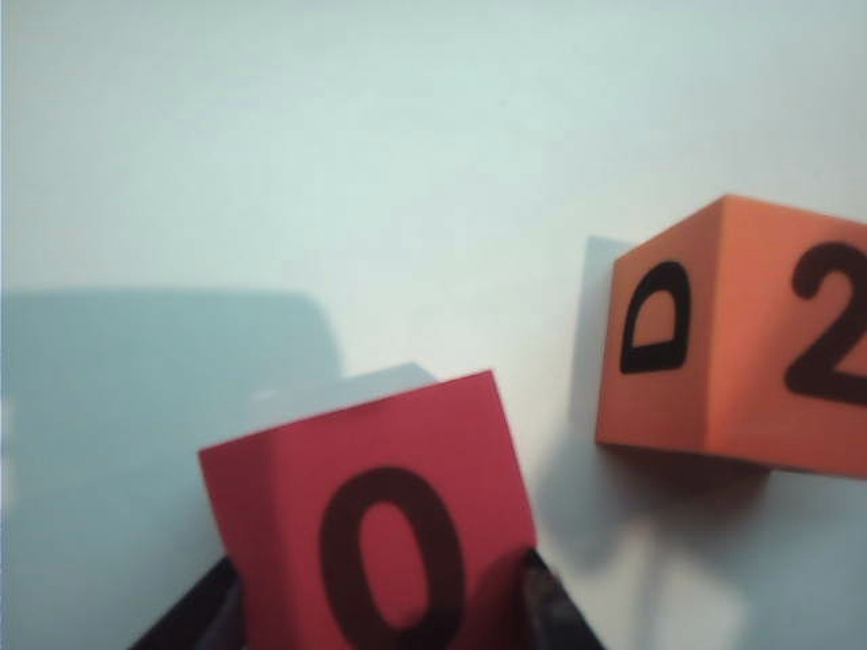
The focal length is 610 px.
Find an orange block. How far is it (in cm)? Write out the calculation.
Pixel: (736, 345)
Edge pixels: (730, 455), (760, 202)
Span in the image = √((760 - 730)² + (455 - 202)²) = 255 px
True span ≈ 4.9 cm
Depth = focal length · true span / span in the image = 610 · 4.9 / 255 = 11.7 cm
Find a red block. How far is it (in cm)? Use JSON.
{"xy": [374, 520], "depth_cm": 9.8}
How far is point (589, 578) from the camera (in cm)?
15.5
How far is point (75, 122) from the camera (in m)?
0.152
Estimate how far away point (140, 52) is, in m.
0.157
